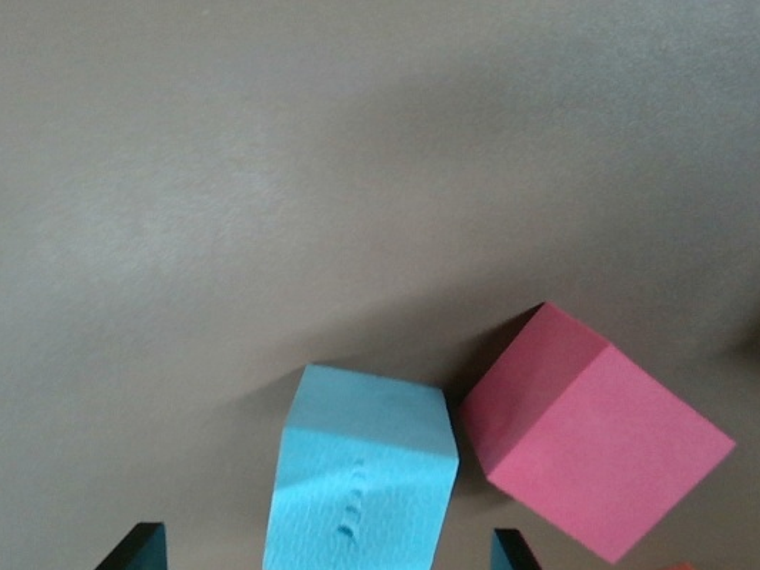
0.04 metres wide hole, the pink block seen at (576, 433) pass or not Answer: no
Determine the distance from the pink block seen at (576, 433) to the blue block seen at (367, 466). Answer: 0.070 metres
